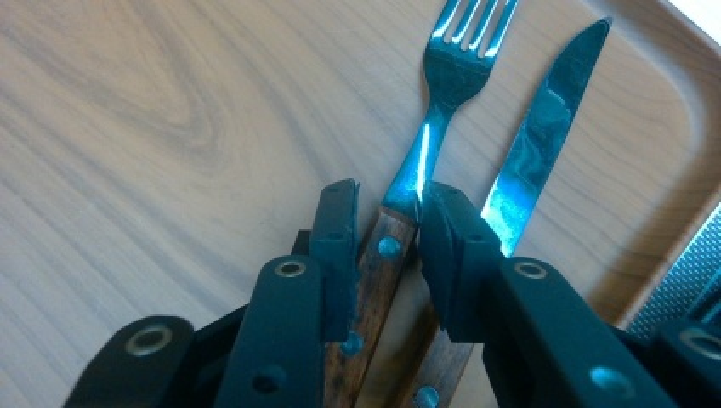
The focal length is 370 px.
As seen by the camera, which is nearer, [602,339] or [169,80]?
[602,339]

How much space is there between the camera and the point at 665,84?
132 millimetres

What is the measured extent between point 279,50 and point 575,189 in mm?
108

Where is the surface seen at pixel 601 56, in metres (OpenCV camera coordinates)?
(0.087, -0.053, 0.133)

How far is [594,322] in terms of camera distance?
5.7 cm

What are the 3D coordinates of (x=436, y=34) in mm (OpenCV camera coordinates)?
(27, -59, 128)

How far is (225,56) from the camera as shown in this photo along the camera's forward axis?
119 millimetres

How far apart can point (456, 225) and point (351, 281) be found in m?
0.025

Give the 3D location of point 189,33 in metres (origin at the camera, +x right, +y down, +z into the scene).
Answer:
(-0.055, -0.055, 0.119)

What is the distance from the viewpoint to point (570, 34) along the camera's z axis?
5.25 inches

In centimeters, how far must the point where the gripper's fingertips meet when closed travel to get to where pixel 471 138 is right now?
4.1

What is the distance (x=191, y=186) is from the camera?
0.109m

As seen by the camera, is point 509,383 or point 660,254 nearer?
point 509,383

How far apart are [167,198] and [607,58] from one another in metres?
0.157

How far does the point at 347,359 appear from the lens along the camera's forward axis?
8.6cm

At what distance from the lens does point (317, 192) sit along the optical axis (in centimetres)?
11.3

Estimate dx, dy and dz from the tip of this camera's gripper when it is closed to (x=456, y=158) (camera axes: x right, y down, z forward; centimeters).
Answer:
(2.3, -2.1, 0.8)

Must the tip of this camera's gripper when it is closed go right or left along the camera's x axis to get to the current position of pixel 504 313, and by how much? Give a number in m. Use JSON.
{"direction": "right", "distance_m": 0.017}

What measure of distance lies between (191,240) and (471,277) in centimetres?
7.8

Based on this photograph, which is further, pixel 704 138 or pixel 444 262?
pixel 704 138

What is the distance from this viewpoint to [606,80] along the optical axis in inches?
5.15

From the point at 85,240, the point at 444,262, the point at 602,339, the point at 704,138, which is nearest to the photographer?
the point at 602,339

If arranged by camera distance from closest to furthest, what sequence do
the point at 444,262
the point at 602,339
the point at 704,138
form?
the point at 602,339 < the point at 444,262 < the point at 704,138

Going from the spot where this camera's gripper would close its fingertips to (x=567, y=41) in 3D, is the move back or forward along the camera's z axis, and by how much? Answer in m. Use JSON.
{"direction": "forward", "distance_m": 0.020}

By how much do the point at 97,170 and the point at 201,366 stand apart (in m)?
0.078

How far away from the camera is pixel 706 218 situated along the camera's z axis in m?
0.110
